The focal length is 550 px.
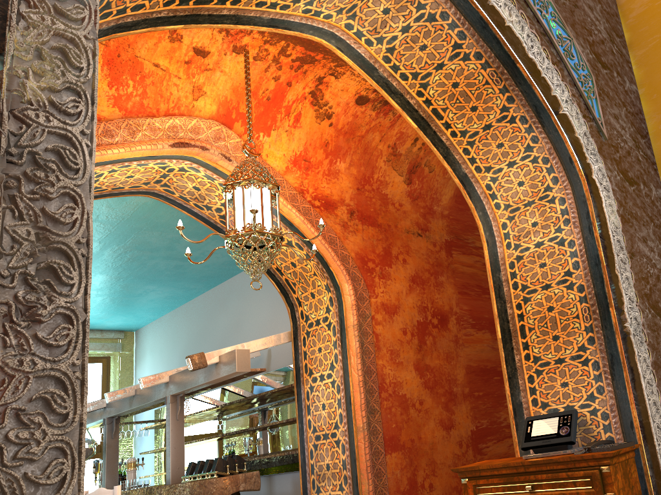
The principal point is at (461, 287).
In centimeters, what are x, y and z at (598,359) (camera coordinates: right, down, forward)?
(108, 58, 436)

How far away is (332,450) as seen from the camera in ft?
20.7

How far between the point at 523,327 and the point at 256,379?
531cm

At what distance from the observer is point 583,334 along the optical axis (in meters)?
4.47

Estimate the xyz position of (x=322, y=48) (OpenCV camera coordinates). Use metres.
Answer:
(-1.45, -2.39, 5.49)

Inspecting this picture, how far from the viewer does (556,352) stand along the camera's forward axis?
461 centimetres

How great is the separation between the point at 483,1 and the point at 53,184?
3320 millimetres

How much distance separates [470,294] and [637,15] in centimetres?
428

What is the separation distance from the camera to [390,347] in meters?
6.79

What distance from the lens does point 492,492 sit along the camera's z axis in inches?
171

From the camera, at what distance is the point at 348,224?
681cm

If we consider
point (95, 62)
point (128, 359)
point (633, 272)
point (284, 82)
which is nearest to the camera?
point (95, 62)

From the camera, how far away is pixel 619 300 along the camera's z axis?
4.44 metres

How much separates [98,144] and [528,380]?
427 centimetres

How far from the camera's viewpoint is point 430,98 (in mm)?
4611

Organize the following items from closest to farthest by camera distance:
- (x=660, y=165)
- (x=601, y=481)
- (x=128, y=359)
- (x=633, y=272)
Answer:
(x=601, y=481), (x=633, y=272), (x=660, y=165), (x=128, y=359)

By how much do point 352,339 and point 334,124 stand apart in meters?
2.54

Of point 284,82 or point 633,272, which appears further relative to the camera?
point 284,82

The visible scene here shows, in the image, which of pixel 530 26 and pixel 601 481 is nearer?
pixel 601 481

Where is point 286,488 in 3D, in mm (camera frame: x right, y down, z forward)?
(-2445, 2865, 7785)

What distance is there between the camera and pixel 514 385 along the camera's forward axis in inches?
190

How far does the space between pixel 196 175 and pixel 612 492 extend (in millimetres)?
5091

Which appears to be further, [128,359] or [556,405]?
[128,359]
